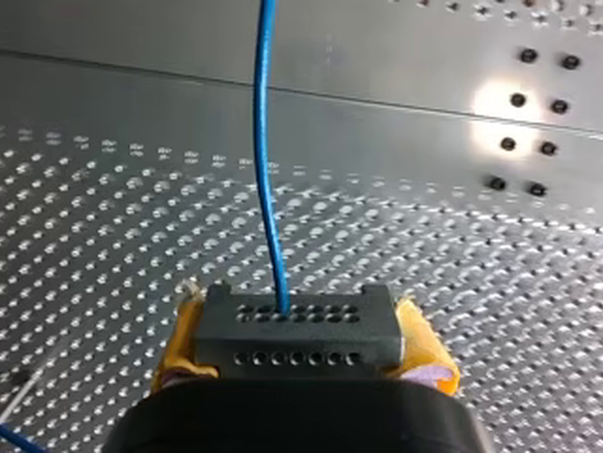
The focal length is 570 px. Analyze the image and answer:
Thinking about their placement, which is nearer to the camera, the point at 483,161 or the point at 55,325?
the point at 483,161

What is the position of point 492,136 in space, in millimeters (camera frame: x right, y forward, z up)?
(138, 415, 64)

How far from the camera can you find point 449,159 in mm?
419

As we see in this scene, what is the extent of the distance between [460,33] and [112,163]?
26.2cm

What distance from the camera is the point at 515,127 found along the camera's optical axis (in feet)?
1.356

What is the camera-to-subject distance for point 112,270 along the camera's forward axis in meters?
0.439

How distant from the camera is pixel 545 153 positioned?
0.418m

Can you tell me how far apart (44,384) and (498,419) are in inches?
15.09

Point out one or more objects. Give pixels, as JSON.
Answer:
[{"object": "dark connector", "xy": [302, 316]}]

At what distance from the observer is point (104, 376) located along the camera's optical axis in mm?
466

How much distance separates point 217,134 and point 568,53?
9.83 inches

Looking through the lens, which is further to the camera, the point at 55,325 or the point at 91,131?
the point at 55,325

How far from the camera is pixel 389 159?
41.9 cm

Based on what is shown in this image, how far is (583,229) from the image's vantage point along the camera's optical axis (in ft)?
1.431

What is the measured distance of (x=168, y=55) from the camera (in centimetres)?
39.5

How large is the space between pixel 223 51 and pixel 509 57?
19.8 centimetres

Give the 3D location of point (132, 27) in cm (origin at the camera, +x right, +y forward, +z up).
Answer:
(-11.5, 38.9, 13.5)
